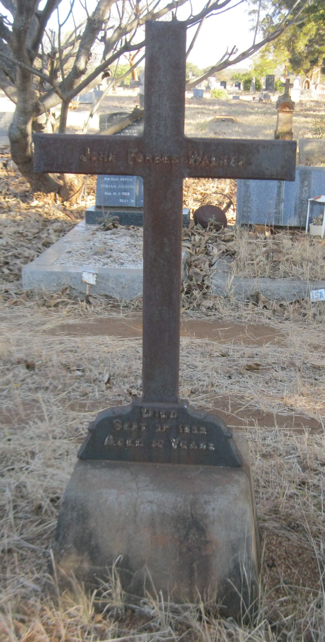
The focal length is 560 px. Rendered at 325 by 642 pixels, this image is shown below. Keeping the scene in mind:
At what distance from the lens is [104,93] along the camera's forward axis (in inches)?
408

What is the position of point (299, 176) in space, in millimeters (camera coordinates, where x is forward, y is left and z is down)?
(8195, -2004, -2119)

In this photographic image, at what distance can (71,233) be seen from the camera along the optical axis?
24.3ft

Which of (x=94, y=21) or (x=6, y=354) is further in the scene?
(x=94, y=21)

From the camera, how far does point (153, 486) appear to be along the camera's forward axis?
6.44 feet

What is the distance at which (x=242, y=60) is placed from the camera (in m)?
8.32

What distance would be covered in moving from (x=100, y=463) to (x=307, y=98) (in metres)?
46.2

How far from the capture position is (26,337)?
443 centimetres

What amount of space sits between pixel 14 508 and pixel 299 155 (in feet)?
36.7

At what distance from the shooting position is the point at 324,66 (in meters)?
27.1

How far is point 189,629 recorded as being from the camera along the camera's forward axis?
1741 millimetres

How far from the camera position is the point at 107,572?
1880mm

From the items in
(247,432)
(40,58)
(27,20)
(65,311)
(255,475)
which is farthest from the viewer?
(40,58)

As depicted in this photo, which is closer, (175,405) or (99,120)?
(175,405)

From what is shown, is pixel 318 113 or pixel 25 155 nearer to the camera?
pixel 25 155

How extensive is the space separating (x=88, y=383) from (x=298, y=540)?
1.87 m

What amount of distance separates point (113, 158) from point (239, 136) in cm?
1877

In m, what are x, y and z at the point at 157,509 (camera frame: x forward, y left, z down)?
(1.91, 0.02, 0.64)

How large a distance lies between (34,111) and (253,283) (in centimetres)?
578

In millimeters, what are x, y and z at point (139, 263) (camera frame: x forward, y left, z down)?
(6145, 251, -632)

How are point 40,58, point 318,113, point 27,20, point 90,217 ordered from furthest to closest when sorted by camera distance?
point 318,113 > point 40,58 > point 90,217 > point 27,20

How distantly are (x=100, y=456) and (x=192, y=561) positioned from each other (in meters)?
0.51

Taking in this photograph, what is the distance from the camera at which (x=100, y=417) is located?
206cm
